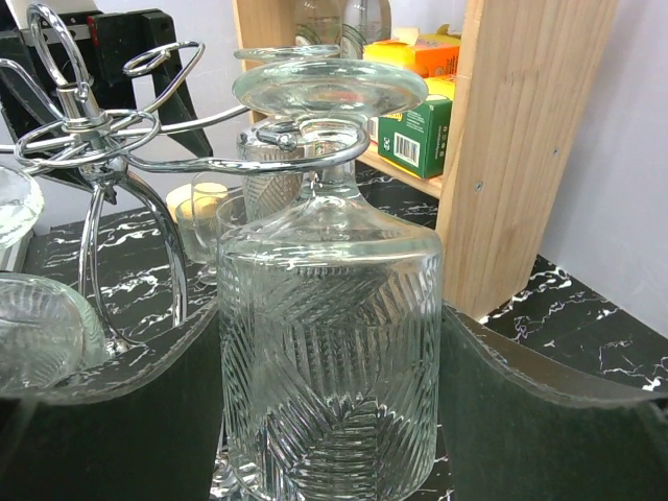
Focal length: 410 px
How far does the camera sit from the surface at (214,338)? 109 millimetres.
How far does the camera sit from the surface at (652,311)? 498 millimetres.
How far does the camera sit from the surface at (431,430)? 119 millimetres.
